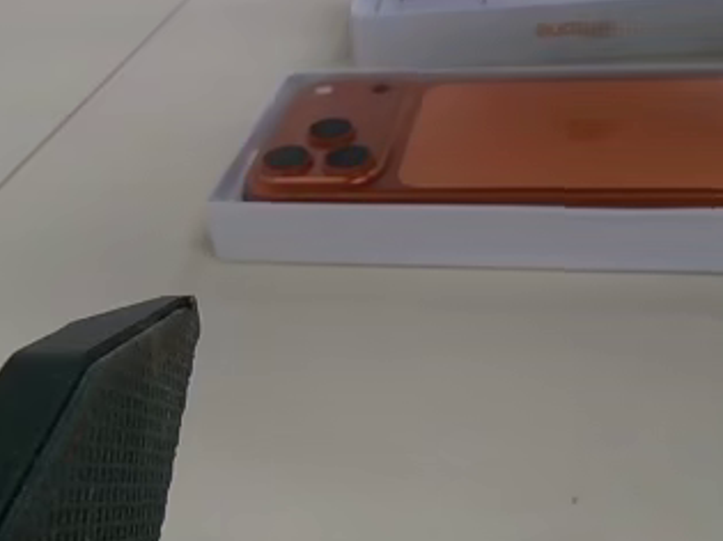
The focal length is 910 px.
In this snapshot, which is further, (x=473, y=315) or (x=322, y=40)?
(x=322, y=40)

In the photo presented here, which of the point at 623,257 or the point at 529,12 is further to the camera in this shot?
the point at 529,12

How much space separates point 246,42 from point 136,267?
170mm

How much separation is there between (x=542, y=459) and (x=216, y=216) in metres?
0.12

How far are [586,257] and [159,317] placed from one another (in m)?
0.17

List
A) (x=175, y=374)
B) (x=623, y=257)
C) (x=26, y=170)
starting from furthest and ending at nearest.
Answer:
(x=26, y=170)
(x=623, y=257)
(x=175, y=374)

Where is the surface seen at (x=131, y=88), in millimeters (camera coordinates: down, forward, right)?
(-77, 386, -96)

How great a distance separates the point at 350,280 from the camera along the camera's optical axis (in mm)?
260

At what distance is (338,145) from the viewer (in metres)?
0.28

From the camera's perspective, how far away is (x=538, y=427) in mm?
203

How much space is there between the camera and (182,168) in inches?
12.76

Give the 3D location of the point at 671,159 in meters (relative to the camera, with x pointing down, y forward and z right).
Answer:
(-0.032, 0.252, 0.089)

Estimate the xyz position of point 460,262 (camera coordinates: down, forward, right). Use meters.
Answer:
(-0.002, 0.256, 0.028)

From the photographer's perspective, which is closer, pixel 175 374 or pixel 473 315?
pixel 175 374

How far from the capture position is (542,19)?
0.35m

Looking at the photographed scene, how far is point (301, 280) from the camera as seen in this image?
264 mm

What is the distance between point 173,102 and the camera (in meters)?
0.37

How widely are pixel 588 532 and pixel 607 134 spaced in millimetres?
132

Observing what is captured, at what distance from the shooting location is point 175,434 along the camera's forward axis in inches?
3.89

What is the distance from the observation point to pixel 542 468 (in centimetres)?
19.3

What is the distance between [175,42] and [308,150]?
0.577 ft

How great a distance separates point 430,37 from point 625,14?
7.8cm

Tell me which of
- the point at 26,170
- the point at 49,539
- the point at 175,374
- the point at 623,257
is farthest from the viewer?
the point at 26,170
